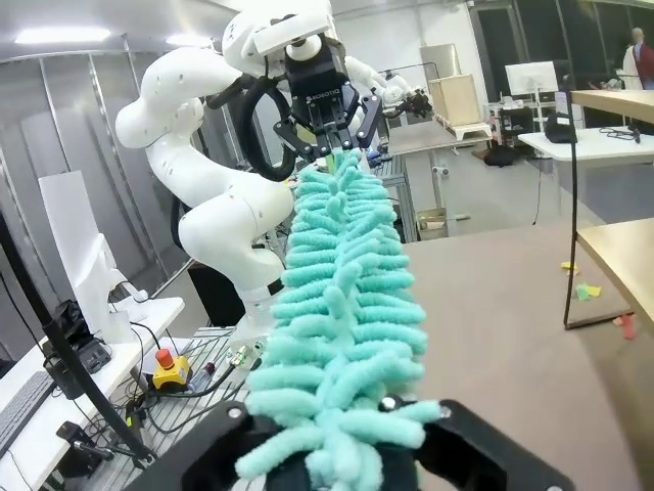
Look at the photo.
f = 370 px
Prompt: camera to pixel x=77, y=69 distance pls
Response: It's 2487 millimetres away.

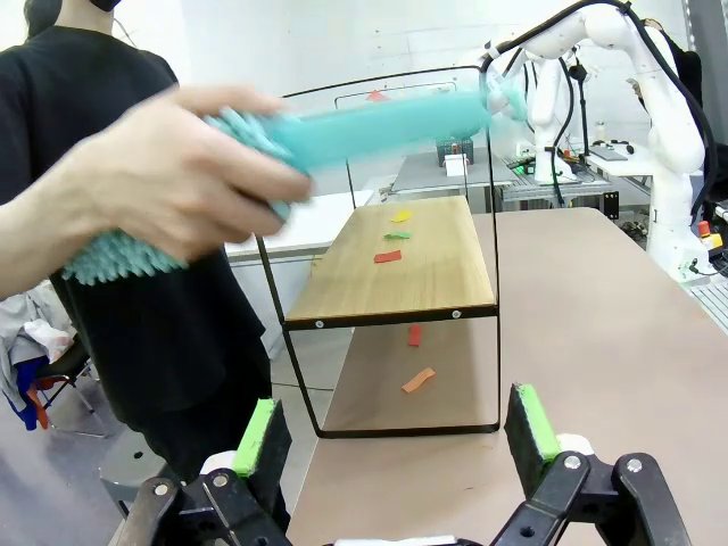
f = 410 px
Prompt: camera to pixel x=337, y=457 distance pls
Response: It's 420 millimetres away.

